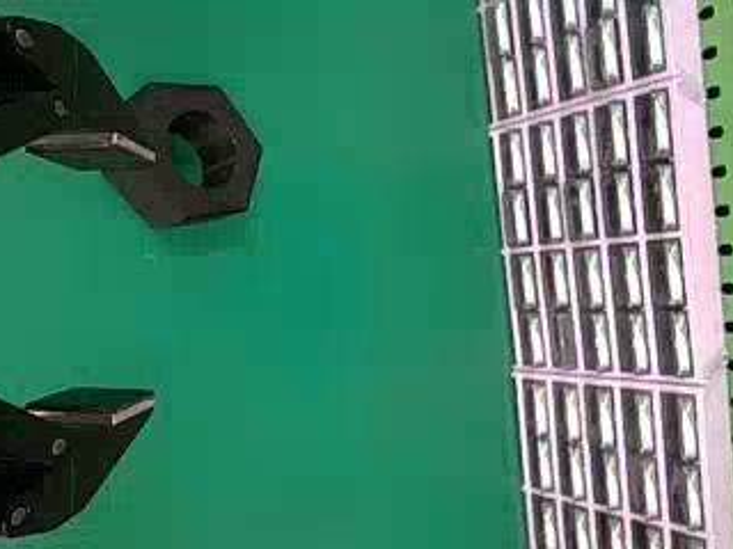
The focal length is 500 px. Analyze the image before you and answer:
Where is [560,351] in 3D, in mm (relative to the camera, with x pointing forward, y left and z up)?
(626, -246, -98)

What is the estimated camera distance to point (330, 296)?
45.9 cm

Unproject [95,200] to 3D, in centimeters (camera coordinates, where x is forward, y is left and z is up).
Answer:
(32.1, 17.7, 4.9)

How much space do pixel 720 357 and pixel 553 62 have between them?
16.41 inches

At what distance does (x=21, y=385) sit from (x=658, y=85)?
623 millimetres

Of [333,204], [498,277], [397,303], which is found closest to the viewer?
[333,204]

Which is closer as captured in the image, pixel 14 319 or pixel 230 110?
pixel 14 319

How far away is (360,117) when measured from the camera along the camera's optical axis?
504mm

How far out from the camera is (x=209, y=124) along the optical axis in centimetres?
33.5

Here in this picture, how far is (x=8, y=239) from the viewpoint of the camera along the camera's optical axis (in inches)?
11.24

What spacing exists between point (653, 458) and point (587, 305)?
7.36 inches

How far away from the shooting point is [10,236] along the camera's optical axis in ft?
0.941

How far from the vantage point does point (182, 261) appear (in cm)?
36.0

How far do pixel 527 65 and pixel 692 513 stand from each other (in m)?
0.556

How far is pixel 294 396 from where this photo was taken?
41.9 centimetres

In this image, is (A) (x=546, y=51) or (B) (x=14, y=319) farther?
(A) (x=546, y=51)

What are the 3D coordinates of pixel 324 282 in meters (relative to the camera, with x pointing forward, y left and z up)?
(0.454, 0.039, -0.007)

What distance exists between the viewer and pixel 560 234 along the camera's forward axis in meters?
0.610

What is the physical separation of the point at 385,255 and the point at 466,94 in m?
0.264

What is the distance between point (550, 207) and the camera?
61.5 centimetres

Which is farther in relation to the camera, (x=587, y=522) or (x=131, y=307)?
(x=587, y=522)

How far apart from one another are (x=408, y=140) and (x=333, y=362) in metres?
0.264

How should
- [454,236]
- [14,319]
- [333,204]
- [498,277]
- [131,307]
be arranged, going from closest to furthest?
[14,319] < [131,307] < [333,204] < [454,236] < [498,277]
